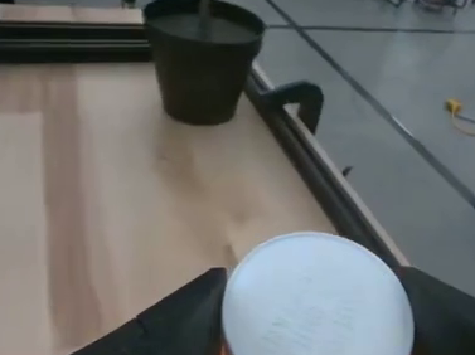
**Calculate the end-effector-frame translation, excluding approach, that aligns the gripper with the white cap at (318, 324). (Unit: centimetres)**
right by 0.0 centimeters, down by 0.5 centimeters

